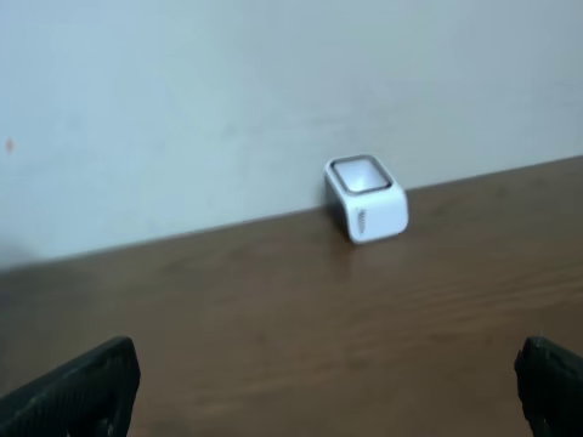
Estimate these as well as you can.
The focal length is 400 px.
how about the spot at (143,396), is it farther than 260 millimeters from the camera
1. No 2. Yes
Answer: 2.
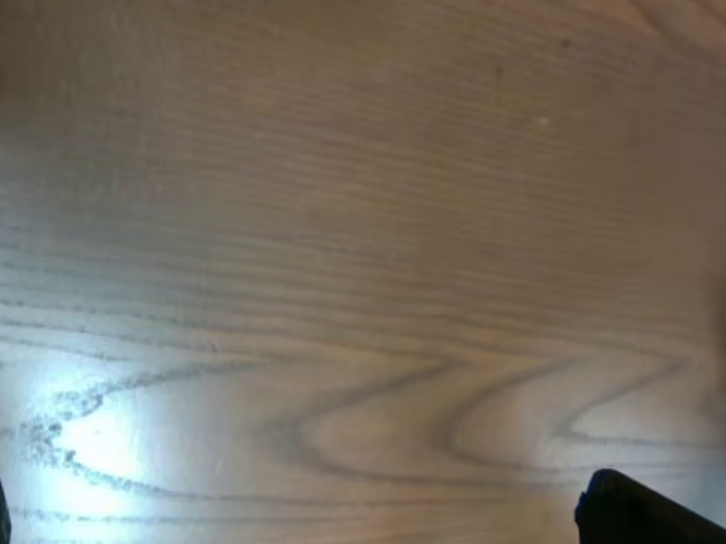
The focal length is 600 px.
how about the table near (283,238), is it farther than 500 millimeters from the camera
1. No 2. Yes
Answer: 1.
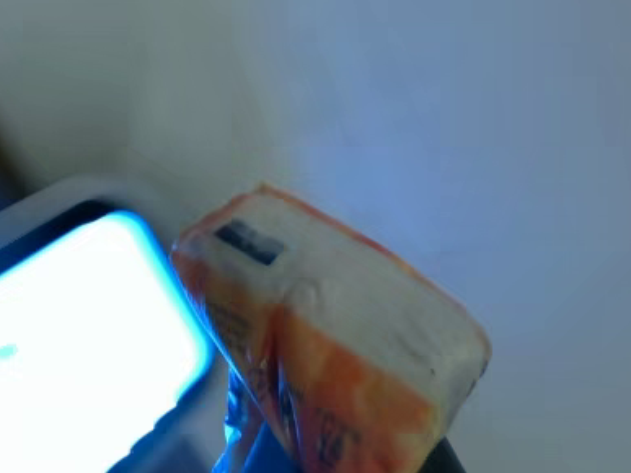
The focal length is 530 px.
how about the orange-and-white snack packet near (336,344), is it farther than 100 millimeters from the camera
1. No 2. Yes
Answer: 1.
